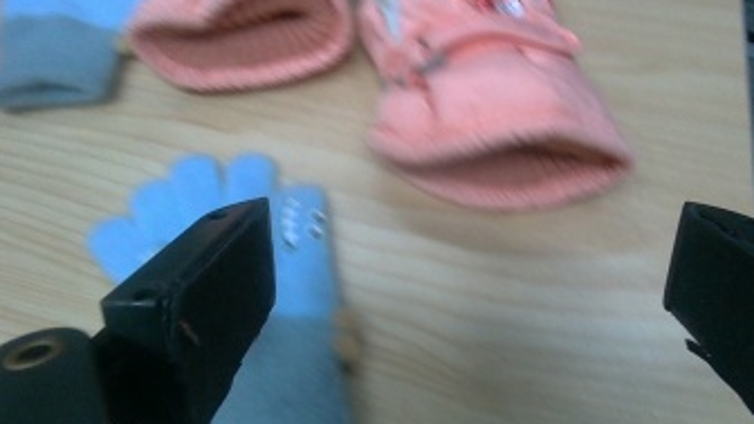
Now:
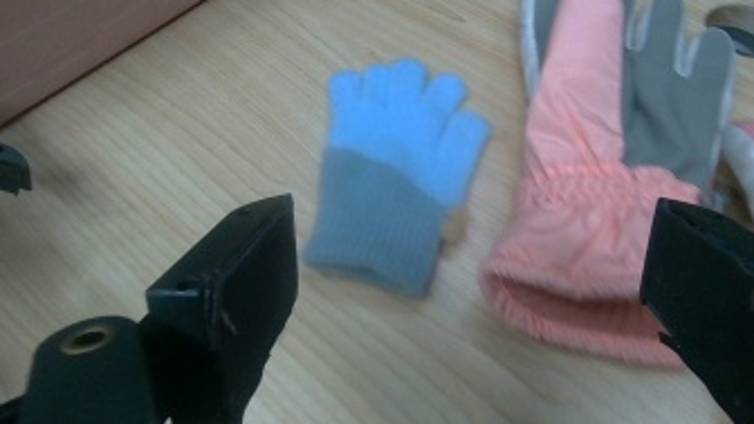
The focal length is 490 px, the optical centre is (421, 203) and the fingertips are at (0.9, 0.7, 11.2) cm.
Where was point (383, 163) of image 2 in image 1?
[54, 16]
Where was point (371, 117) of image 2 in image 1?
out of view
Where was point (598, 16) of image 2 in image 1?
out of view
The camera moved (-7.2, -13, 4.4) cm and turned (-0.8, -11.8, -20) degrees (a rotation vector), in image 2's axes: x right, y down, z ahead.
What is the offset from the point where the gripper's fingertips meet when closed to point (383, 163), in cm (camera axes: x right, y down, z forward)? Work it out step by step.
Same point in image 1: (54, 16)
Lens distortion: small
Corrected for the turn = (54, 16) rotated by (0.8, 11.8, 20) degrees = (263, -59)
Parallax in y = -59 − 163 = -222 px
Pixels from centre = -59 − 203 = -262 px
Depth = (focal length × move down − pixels from centre × move ahead) ÷ parallax = (490 × (-13) − (-262) × 4.4) ÷ (-222) = (-6370 − (-1152.8)) ÷ (-222) = -5217.2 ÷ (-222) = 23.5 cm
Right of the camera = (x − centre x) × depth ÷ focal length = (383 − 421) × 23.5 ÷ 490 = -1.8 cm
Down from the camera = (y − centre y) × depth ÷ focal length = (163 − 203) × 23.5 ÷ 490 = -1.9 cm
From the fingertips = (right, down, depth) − fingertips = (-1.8, -1.9, 23.5) − (0.9, 0.7, 11.2) = (-2.7, -2.6, 12.3) cm
If I closed now, would that point be between the fingertips? no
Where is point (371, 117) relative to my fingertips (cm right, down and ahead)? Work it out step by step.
Same point in image 1: out of view, so can't triangulate
Depth ≈ 25.0 cm
Right of the camera = (x − centre x) × depth ÷ focal length = (371 − 421) × 25.0 ÷ 490 = -2.6 cm
Down from the camera = (y − centre y) × depth ÷ focal length = (117 − 203) × 25.0 ÷ 490 = -4.4 cm
From the fingertips = (right, down, depth) − fingertips = (-2.6, -4.4, 25.0) − (0.9, 0.7, 11.2) = (-3.5, -5.1, 13.8) cm
If I closed now, would that point be between the fingertips? no
